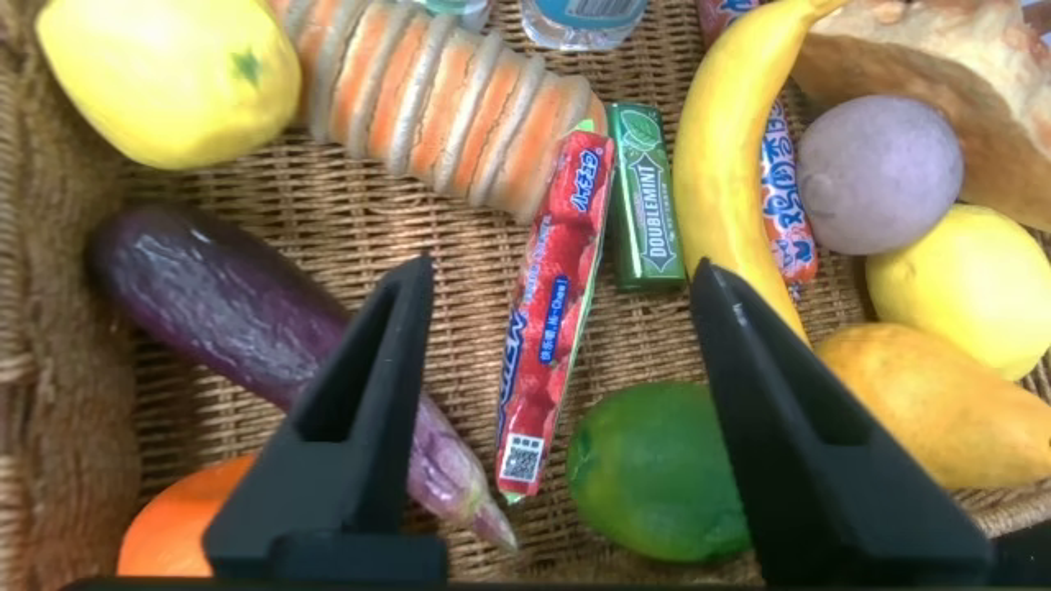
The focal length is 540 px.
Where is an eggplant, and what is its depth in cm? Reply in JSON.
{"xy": [202, 284], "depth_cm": 17.1}
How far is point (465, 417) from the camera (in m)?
0.222
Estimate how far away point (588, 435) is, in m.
0.186
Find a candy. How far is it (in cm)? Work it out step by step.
Pixel: (555, 276)
Edges: (510, 501), (587, 133)
Size in the image = √((587 - 510)² + (501 - 133)²) = 376 px
Real size ≈ 13.9 cm
Distance = focal length × real size / size in the image = 540 × 13.9 / 376 = 20.0 cm
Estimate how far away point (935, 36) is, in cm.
20.9
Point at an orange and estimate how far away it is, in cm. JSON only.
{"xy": [161, 552], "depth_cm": 13.4}
